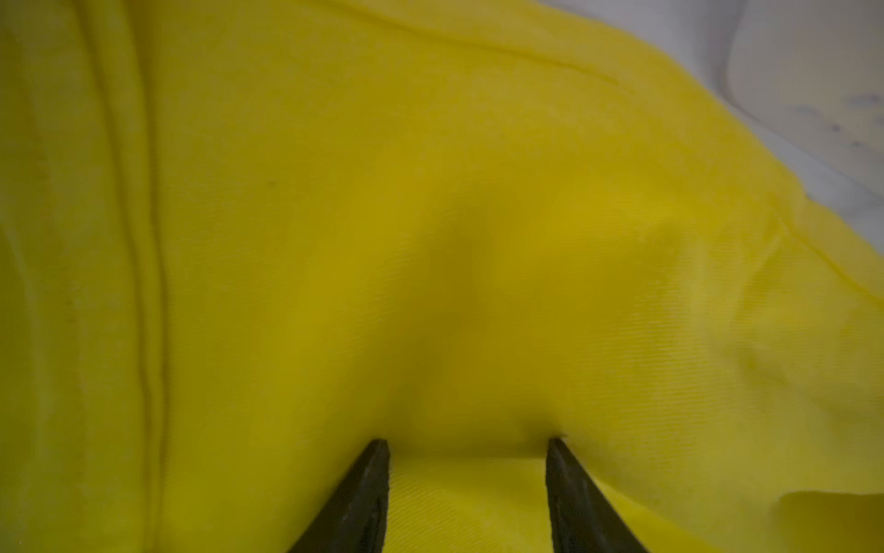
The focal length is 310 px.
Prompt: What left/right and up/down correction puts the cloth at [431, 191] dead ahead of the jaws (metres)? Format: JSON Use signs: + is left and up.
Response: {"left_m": 0.004, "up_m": 0.068}

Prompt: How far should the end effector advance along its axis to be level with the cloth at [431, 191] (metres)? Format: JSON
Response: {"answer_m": 0.029}

